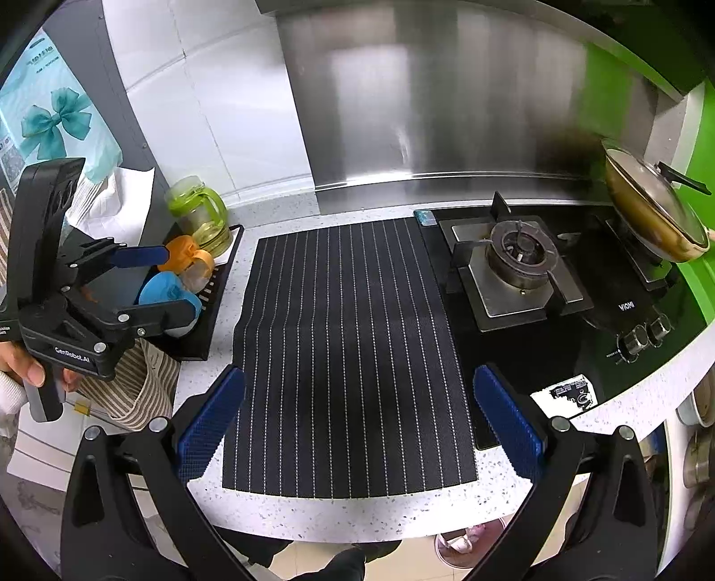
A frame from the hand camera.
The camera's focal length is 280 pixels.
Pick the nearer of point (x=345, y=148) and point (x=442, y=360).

point (x=442, y=360)

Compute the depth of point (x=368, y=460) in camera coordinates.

roughly 10.4 inches

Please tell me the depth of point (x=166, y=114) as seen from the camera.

roughly 12.7 inches

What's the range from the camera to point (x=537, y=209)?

roughly 18.7 inches

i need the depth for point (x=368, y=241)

roughly 18.5 inches

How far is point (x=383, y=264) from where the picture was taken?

roughly 17.0 inches

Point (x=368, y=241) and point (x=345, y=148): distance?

roughly 6.7 inches

